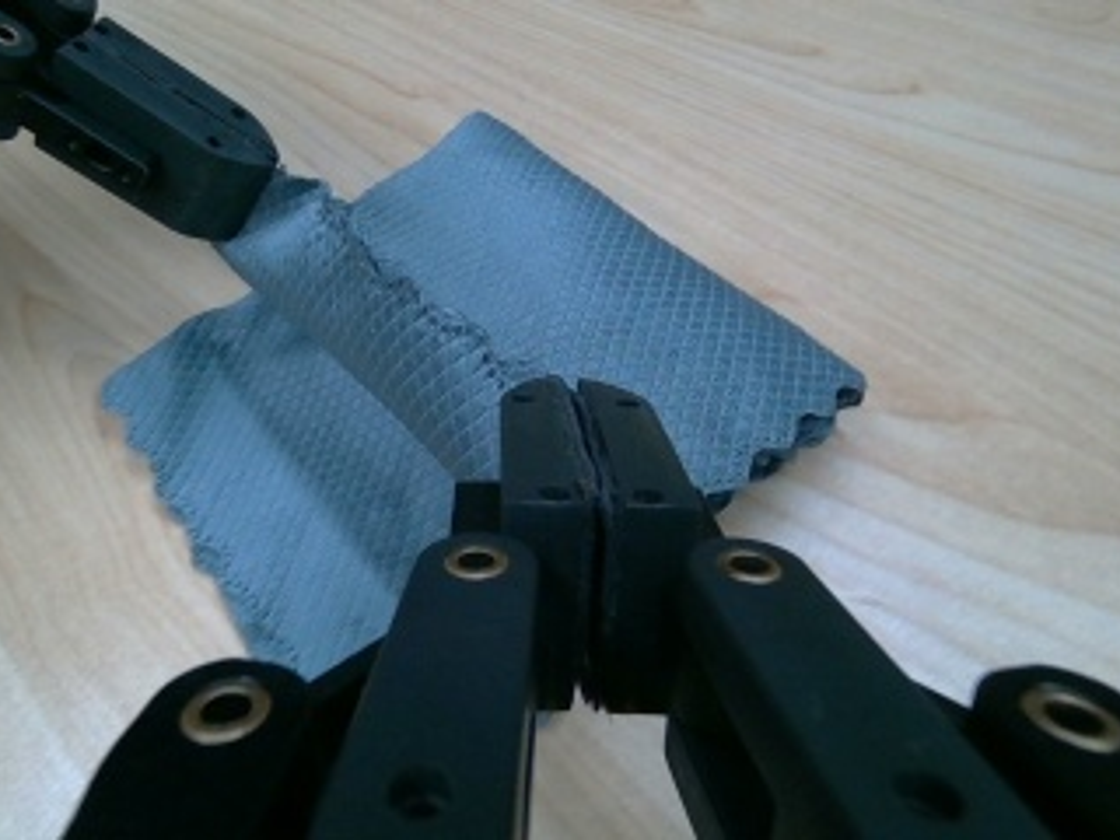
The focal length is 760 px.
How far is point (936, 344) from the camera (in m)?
0.172
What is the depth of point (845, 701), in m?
0.054
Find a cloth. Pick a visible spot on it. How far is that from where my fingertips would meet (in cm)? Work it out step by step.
Where the fingertips would meet: pixel (566, 464), depth ~ 11.2 cm
Cloth: pixel (362, 330), depth ~ 12.0 cm
Ahead = object depth - fingertip depth = 12.0 - 11.2 = 0.8 cm
Right of the fingertips ~ -3.2 cm
Down from the fingertips ~ -2.1 cm
Straight-line distance = sqrt(ahead**2 + right**2 + down**2) = sqrt(0.8**2 + (-3.2)**2 + (-2.1)**2) = 3.9 cm
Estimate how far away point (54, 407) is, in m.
0.183
